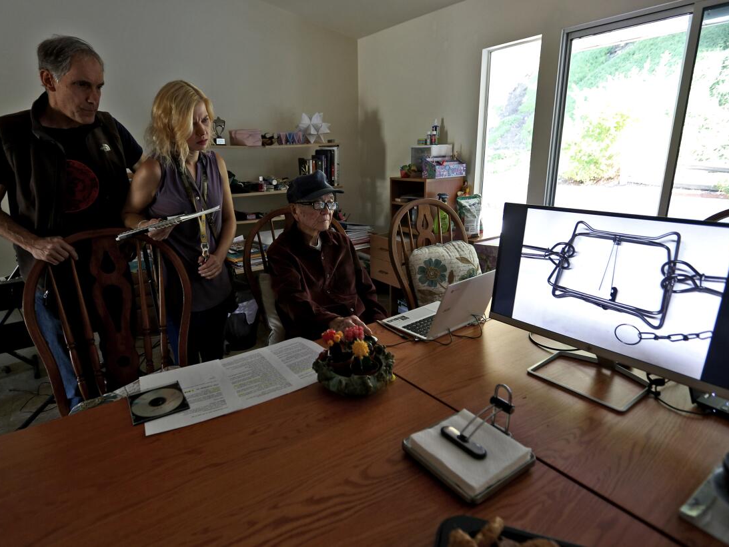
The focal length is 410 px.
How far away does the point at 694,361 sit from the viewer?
871mm

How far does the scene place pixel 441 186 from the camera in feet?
10.1

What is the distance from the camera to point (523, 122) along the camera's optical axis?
284cm

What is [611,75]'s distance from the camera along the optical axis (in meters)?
2.45

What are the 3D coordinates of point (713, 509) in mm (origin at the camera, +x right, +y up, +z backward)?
(555, -376, -664)

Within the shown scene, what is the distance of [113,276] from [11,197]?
1.77 feet

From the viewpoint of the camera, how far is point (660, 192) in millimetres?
2336

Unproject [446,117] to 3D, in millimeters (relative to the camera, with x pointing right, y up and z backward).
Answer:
(632, 1203, -3202)

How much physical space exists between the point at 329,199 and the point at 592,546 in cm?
128

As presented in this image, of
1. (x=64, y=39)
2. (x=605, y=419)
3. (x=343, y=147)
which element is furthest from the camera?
(x=343, y=147)

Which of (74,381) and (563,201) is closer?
(74,381)

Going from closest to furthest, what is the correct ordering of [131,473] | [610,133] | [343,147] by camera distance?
[131,473], [610,133], [343,147]

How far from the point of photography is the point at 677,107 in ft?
7.18

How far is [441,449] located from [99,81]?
1578mm

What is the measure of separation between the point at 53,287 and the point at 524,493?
54.6 inches

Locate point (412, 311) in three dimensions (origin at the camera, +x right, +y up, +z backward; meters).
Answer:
(0.17, -0.14, -1.50)

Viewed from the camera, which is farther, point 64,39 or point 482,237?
point 482,237

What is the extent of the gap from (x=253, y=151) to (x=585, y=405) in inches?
121

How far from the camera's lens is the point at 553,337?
109cm

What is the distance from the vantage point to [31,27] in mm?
2478

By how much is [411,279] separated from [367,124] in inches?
101

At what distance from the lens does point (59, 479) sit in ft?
2.46

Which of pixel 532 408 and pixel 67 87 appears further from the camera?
pixel 67 87
